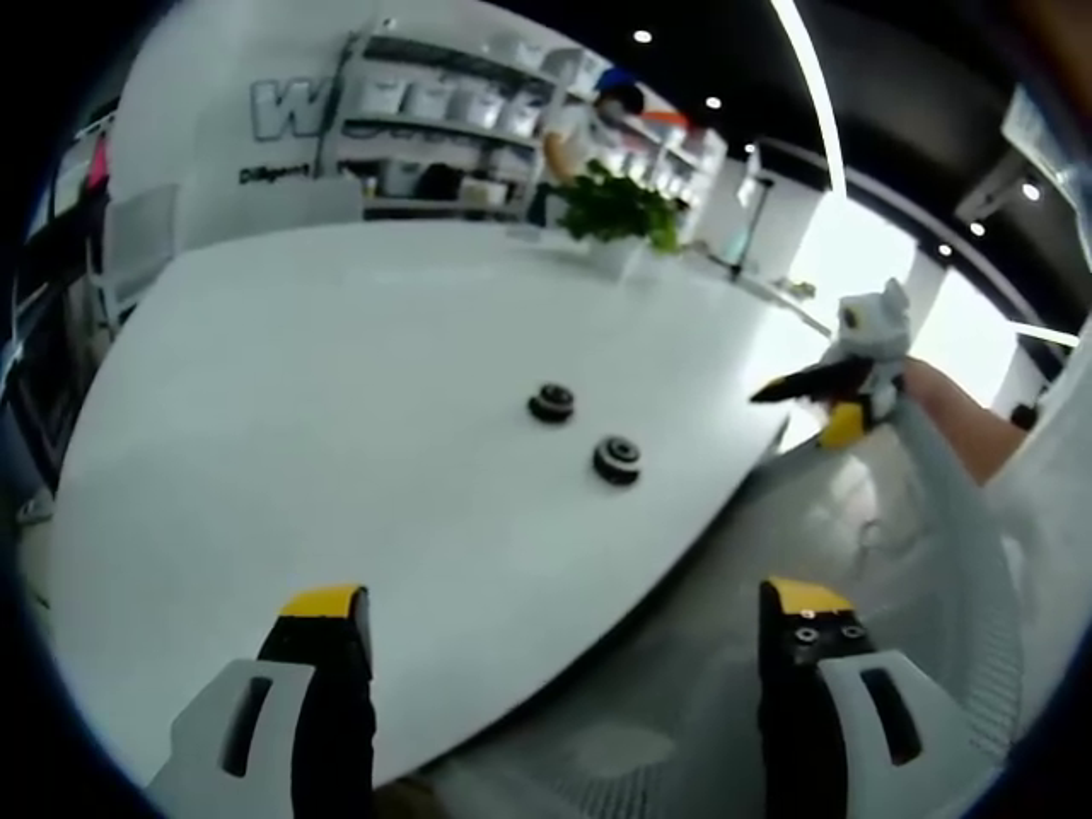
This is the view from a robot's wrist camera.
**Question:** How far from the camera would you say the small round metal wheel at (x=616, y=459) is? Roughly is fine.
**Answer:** 29 cm

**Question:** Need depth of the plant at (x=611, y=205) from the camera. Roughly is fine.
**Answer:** 79 cm

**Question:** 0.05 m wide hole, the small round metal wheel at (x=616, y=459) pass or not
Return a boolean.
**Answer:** true

